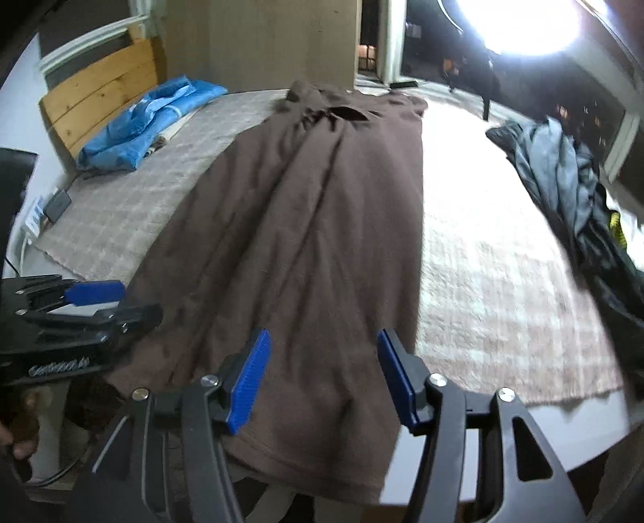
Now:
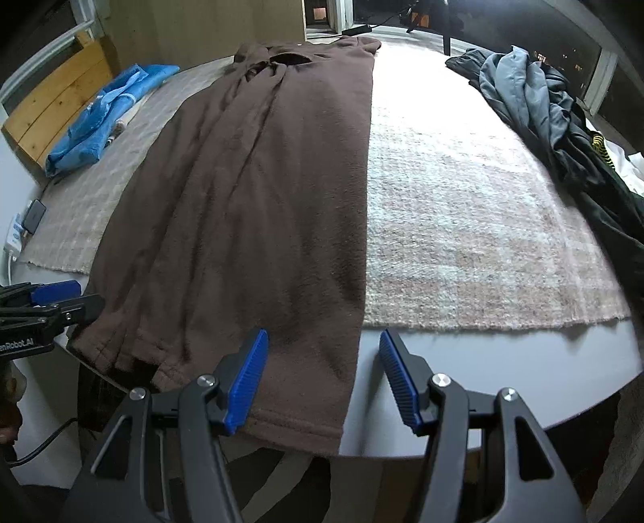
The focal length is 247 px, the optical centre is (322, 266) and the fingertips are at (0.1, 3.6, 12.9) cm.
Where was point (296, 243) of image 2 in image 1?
[357, 319]
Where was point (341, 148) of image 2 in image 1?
[399, 222]
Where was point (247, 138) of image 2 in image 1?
[311, 198]
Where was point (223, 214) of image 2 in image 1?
[290, 278]
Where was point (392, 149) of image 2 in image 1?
[439, 231]
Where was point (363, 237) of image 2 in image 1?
[415, 318]
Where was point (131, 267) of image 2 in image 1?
[178, 308]
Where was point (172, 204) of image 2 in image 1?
[231, 253]
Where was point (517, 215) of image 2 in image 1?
[538, 303]
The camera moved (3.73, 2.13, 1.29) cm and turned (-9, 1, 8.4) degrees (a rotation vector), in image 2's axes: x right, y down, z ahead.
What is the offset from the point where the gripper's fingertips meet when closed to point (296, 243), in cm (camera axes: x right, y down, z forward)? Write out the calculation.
Match in image 1: (357, 319)
Lens distortion: small
Without the rotation = (357, 319) rotated by (9, -1, -8.4) degrees = (356, 274)
Disparity in x = 356 - 296 = 60 px
Pixels from centre = 356 - 322 = 34 px
Depth = (focal length * move right - pixels from centre * move ahead) / disparity = (247 * 3.73 - 34 * 1.29) / 60 = (921.31 - 43.86) / 60 = 877.45 / 60 = 14.6 cm
Right of the camera = (x - centre x) * depth / focal length = (296 - 322) * 14.6 / 247 = -1.5 cm
Down from the camera = (y - centre y) * depth / focal length = (243 - 266) * 14.6 / 247 = -1.4 cm
From the fingertips = (right, down, depth) - fingertips = (-1.5, -1.4, 14.6) - (0.1, 3.6, 12.9) = (-1.6, -5.0, 1.7) cm
Between the fingers? no
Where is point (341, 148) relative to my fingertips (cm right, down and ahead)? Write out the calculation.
Match in image 1: (399, 222)
Lens distortion: small
Without the rotation = (399, 222) rotated by (9, -1, -8.4) degrees = (387, 170)
Disparity in x = 387 - 341 = 46 px
Pixels from centre = 387 - 322 = 65 px
Depth = (focal length * move right - pixels from centre * move ahead) / disparity = (247 * 3.73 - 65 * 1.29) / 46 = (921.31 - 83.85) / 46 = 837.46 / 46 = 18.2 cm
Right of the camera ≈ 1.5 cm
Down from the camera ≈ -9.5 cm
From the fingertips = (right, down, depth) - fingertips = (1.5, -9.5, 18.2) - (0.1, 3.6, 12.9) = (1.4, -13.1, 5.3) cm
Between the fingers? no
